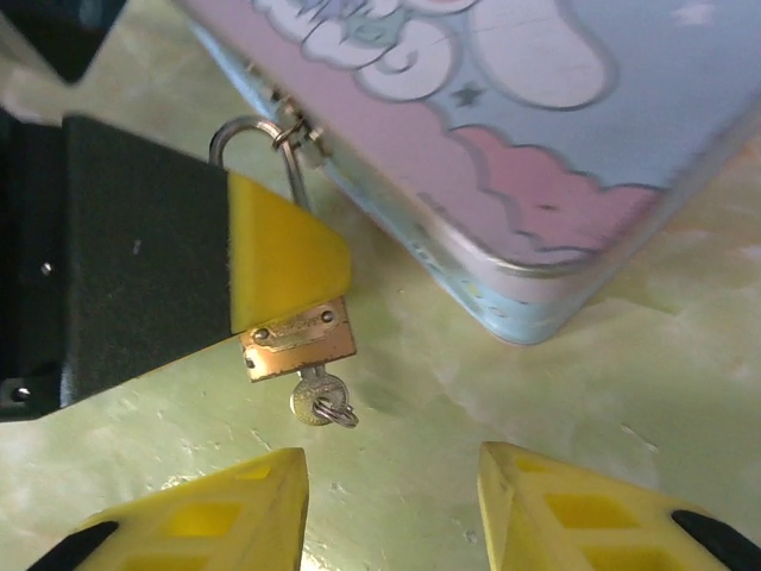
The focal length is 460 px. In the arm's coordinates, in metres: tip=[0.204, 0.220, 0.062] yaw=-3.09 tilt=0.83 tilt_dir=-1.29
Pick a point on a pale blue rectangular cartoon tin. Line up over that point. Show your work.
Pale blue rectangular cartoon tin: at (538, 133)
Going straight down, the gripper lands at: (434, 465)
Gap right in the picture ≈ 0.035 m
Gap up in the picture ≈ 0.056 m
Picture right, in the arm's axes = (cos(yaw), sin(yaw)) = (cos(-3.09), sin(-3.09)) = (-0.999, -0.052)
Picture up, in the arm's axes = (-sin(yaw), cos(yaw)) = (0.052, -0.999)
Move = gap right · picture right + gap up · picture up = 0.035 · (-0.999, -0.052) + 0.056 · (0.052, -0.999) = (-0.032, -0.058) m
Goal = tip + move = (0.204, 0.220) + (-0.032, -0.058) = (0.172, 0.162) m
Length of the move = √((-0.032)² + (-0.058)²) = 0.066 m
Lined up before moving (within 0.02 m)? 0.066 ≥ 0.02, so no
